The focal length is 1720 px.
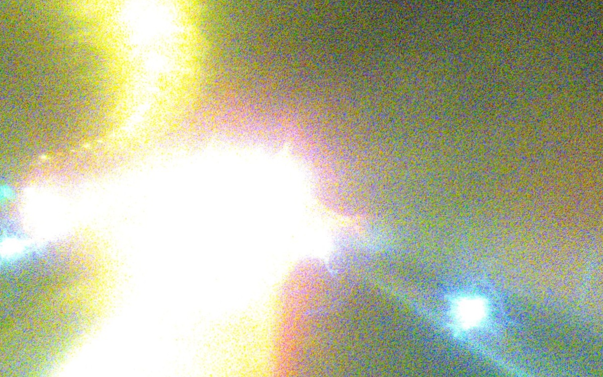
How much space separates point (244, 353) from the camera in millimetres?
30245

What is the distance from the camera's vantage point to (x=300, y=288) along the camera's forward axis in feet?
99.8

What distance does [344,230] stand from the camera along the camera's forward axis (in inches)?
1187

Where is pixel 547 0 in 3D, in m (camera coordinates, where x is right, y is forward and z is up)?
(2.90, 20.34, 2.19)

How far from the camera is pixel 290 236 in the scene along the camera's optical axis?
30384mm

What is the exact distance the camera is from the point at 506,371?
14.7m

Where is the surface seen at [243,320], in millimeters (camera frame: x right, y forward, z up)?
(-1019, 30312, -2308)

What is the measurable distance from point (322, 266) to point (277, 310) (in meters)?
1.10

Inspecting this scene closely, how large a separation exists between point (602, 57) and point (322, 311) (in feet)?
37.0

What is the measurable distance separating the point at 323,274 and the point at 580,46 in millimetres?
11347

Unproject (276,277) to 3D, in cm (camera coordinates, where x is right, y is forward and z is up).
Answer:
(-43, 3029, -155)

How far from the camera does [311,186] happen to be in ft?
99.9

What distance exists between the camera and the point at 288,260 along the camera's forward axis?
30.3 metres

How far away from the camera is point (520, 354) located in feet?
48.6

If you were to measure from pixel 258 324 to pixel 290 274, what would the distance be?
1.04m

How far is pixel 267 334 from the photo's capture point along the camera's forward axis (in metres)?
30.2

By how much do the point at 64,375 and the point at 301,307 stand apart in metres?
17.5
